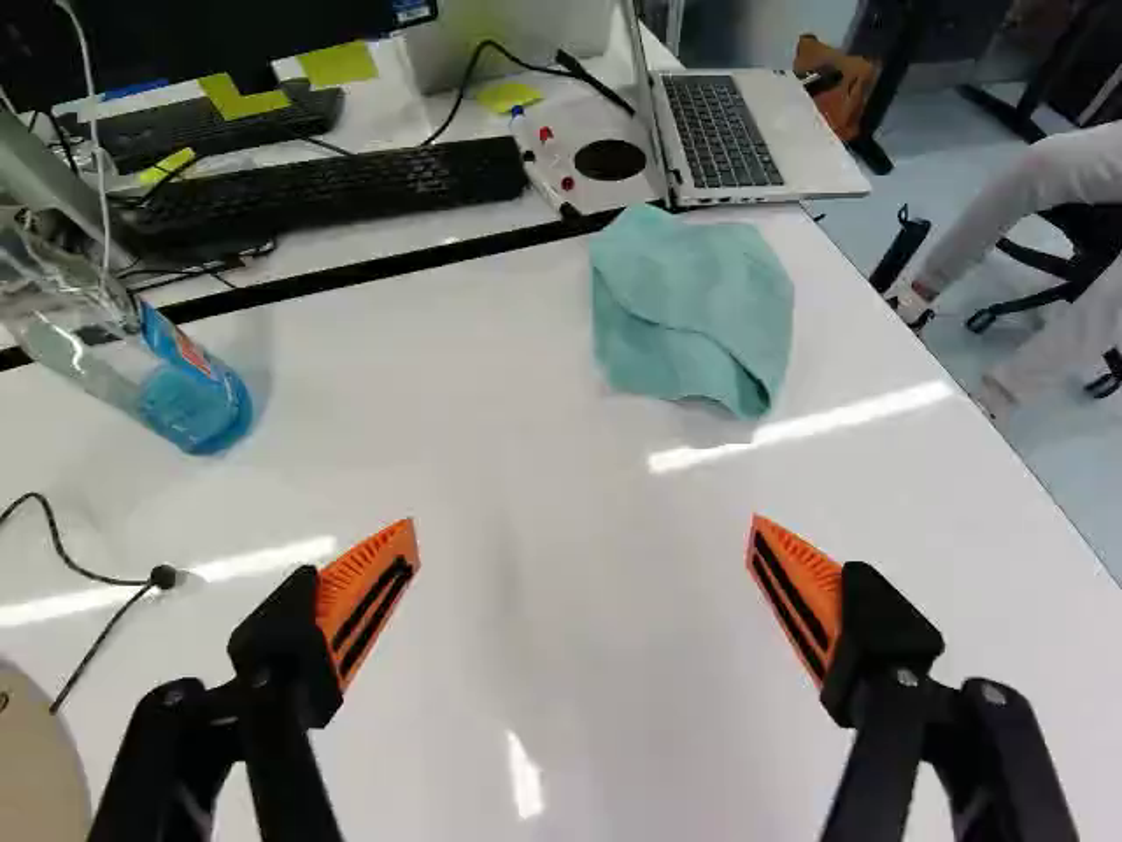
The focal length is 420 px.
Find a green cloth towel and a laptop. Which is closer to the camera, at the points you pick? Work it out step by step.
Green cloth towel: pixel (691, 299), depth ~ 35.6 cm
Laptop: pixel (738, 135), depth ~ 52.4 cm
Comparison: 35.6 < 52.4
Closer: green cloth towel
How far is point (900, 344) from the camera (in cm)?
38.2
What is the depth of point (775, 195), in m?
0.467
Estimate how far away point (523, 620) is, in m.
0.279
